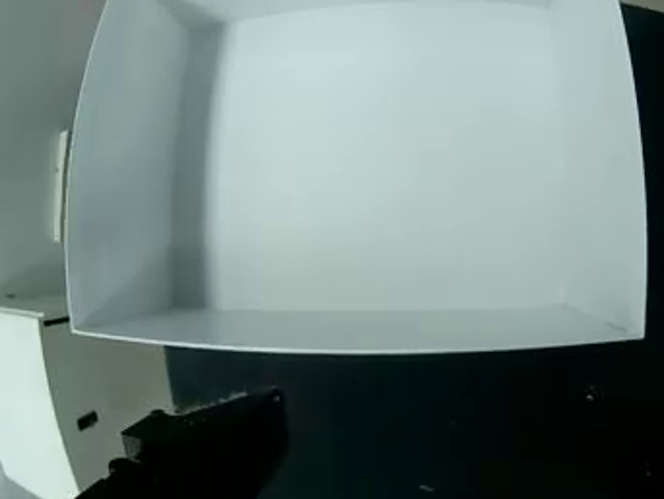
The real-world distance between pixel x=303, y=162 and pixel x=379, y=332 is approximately 17.4 cm.
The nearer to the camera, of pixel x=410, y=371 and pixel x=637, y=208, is pixel x=637, y=208.
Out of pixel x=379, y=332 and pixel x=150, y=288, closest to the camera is pixel x=379, y=332.
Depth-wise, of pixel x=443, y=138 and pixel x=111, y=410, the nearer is pixel x=443, y=138.
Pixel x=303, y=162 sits 35.9 cm from the camera.
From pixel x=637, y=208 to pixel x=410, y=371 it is 22.9 cm.
